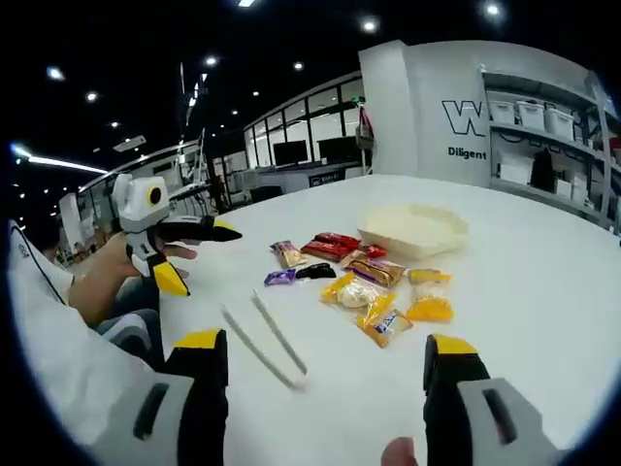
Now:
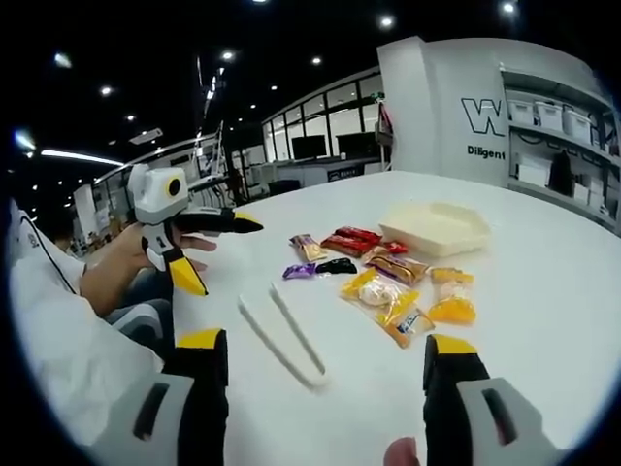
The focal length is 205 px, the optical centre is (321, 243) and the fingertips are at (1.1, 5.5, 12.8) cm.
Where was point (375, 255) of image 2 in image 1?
[354, 259]
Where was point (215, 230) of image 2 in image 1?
[196, 239]
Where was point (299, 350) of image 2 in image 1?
[281, 353]
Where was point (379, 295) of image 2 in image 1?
[357, 298]
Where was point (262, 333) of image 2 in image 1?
[246, 338]
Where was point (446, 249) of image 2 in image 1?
[424, 250]
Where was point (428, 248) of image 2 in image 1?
[406, 250]
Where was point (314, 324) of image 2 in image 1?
[295, 328]
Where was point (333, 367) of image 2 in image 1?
[314, 368]
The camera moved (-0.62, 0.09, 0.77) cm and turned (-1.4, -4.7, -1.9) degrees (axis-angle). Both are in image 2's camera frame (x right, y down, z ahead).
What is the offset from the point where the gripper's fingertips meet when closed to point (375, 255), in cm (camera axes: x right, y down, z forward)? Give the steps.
Match in image 1: (354, 259)
Lens distortion: small
With the camera's turn undone = (354, 259) rotated by (1.4, 4.7, 1.9) degrees = (371, 256)
Shift in x = 371 - 375 = -4 px, too small to triangulate
Depth ≈ 27.0 cm
Right of the camera ≈ 7.3 cm
Down from the camera ≈ 1.6 cm
Offset = (right, down, depth) - fingertips = (7.3, 1.6, 27.0) - (1.1, 5.5, 12.8) = (6.2, -3.9, 14.2) cm
Would the fingertips close on that exact spot? no
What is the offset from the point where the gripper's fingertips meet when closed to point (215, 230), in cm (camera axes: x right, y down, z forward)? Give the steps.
Match in image 1: (196, 239)
Lens distortion: too large to triangulate
Depth ≈ 23.5 cm
Right of the camera ≈ -13.4 cm
Down from the camera ≈ -1.7 cm
Offset = (right, down, depth) - fingertips = (-13.4, -1.7, 23.5) - (1.1, 5.5, 12.8) = (-14.5, -7.2, 10.7) cm
Would the fingertips close on that exact spot? no
